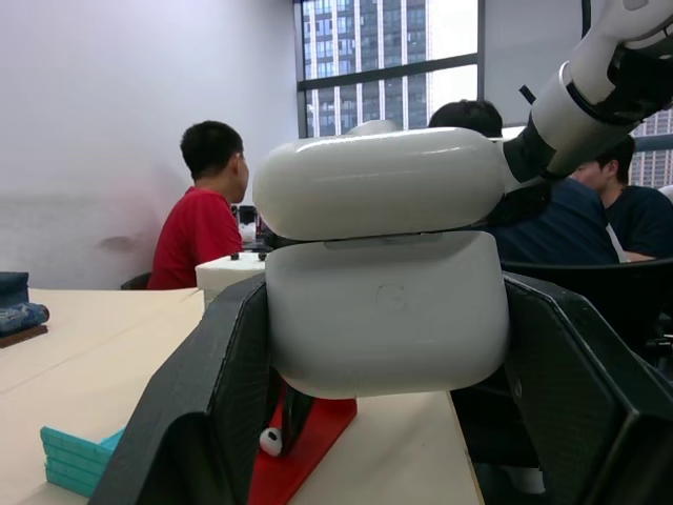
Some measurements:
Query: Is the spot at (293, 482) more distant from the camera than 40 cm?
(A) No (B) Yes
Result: A
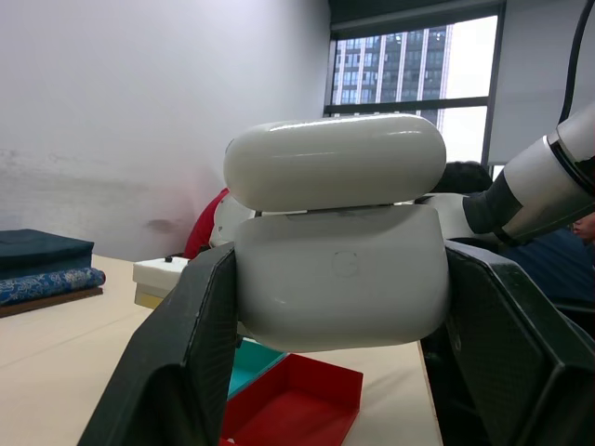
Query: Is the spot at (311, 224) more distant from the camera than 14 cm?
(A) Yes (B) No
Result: B
